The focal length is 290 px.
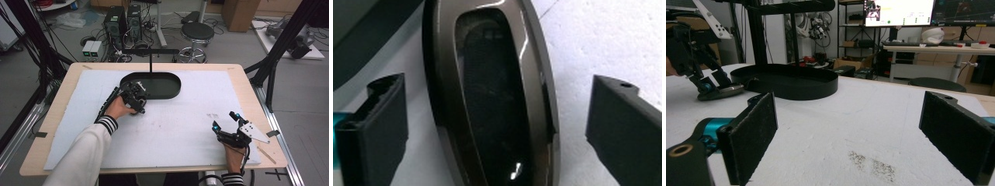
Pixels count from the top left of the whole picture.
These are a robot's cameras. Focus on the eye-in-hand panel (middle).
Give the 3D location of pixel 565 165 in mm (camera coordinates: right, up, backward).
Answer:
(26, -28, -116)

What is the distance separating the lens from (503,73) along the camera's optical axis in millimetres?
85

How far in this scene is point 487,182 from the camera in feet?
0.31

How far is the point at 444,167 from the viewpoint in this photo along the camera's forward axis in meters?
0.11

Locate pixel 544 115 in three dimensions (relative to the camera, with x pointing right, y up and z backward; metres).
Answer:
(0.014, -0.007, -0.095)

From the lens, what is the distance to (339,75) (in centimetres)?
9.9

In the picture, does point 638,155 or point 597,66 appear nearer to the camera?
point 638,155

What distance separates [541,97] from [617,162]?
1.09 inches

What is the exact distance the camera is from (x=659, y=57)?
0.12m

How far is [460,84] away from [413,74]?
0.115 feet

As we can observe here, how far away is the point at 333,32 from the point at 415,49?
33mm

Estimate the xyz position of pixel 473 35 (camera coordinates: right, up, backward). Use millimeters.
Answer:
(-8, 18, -91)

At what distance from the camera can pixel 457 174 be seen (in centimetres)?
9.1

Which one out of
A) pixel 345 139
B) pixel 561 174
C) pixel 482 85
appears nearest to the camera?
pixel 345 139

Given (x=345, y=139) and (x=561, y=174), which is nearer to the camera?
(x=345, y=139)

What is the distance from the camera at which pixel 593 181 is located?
0.12 m

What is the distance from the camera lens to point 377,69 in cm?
11.1

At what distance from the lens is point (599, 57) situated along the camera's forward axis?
4.64 inches

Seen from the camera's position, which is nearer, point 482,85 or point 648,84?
point 482,85

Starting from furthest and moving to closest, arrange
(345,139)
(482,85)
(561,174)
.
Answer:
(561,174) > (482,85) > (345,139)

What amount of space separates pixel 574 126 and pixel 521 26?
0.155 ft

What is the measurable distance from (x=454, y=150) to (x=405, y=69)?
0.04m

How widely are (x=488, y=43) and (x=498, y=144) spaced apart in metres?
0.03
